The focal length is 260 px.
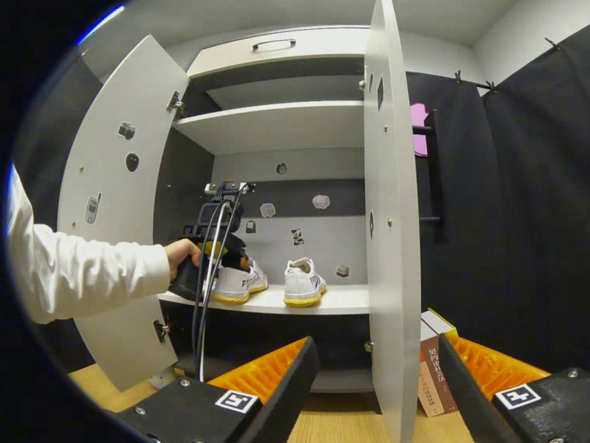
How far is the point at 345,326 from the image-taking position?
666 millimetres

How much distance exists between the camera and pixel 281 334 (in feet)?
2.293

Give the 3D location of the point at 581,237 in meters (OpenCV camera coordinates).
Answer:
(0.804, 0.056, 0.351)

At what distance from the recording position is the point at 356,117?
1.716 ft

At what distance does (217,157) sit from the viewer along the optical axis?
0.830m

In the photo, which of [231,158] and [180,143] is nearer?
[180,143]

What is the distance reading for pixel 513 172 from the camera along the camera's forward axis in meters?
0.660

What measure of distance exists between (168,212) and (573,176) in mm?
1173

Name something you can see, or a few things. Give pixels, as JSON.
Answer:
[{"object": "white sleeve", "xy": [83, 270]}, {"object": "wooden floor", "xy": [341, 441]}]

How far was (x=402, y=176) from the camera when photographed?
17.1 cm

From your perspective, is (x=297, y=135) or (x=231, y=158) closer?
(x=297, y=135)

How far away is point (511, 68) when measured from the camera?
83.3 cm

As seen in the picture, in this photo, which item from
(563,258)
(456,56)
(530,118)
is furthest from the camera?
(456,56)

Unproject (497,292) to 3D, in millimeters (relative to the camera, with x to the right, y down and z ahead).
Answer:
(723, 316, 662)

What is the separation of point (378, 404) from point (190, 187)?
80.9cm

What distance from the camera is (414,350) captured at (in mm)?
156

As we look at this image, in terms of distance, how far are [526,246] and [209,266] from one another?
0.965 m

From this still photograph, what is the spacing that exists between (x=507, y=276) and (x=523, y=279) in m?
0.079
